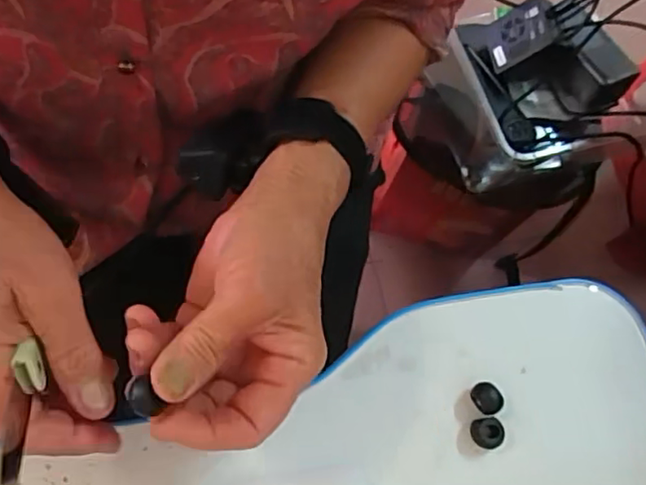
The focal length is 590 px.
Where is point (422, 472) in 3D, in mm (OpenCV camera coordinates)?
(54, 127, 340)

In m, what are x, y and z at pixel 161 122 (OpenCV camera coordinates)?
(-0.101, -0.075, 0.358)

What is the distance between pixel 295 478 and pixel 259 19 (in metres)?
0.25

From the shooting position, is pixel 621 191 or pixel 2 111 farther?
pixel 621 191

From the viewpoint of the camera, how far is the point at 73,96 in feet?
1.08

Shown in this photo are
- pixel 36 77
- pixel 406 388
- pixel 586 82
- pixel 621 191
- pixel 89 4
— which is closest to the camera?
pixel 89 4

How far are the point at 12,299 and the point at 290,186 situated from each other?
5.56 inches

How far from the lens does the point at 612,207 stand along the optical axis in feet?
3.77

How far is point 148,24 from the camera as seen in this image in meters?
0.30

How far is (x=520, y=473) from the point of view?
34.9 centimetres

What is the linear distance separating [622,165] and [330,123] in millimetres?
879

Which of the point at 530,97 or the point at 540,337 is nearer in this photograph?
the point at 540,337

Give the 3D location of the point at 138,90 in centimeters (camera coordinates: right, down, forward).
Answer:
(-10.7, -8.8, 32.8)

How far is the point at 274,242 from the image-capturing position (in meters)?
0.27

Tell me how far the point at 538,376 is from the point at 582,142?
0.36m

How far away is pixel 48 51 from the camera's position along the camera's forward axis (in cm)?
29.4

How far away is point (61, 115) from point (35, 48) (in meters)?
0.06

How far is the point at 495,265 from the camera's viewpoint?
1.10m

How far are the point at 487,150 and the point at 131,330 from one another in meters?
0.61

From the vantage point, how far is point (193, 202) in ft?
1.45

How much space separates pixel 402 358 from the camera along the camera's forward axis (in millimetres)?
359

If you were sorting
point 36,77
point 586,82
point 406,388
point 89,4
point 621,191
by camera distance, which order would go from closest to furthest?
1. point 89,4
2. point 36,77
3. point 406,388
4. point 586,82
5. point 621,191

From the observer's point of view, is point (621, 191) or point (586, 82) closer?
point (586, 82)
